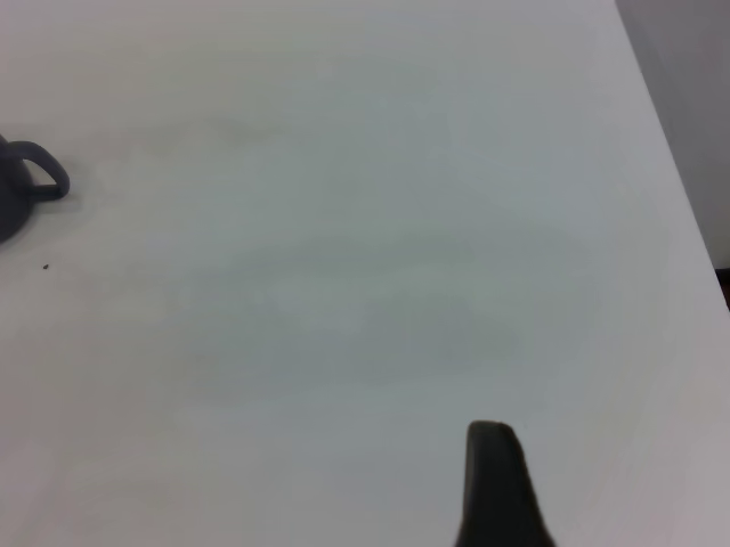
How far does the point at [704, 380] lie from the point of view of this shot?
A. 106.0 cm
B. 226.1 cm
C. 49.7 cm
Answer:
C
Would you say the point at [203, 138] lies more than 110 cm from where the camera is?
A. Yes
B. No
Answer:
B
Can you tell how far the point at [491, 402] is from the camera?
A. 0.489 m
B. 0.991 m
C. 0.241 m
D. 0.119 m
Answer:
A
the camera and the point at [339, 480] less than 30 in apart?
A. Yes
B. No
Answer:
A
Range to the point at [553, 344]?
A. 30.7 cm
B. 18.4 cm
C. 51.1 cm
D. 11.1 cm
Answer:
C
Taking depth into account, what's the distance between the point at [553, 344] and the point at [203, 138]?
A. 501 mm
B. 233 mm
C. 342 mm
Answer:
C
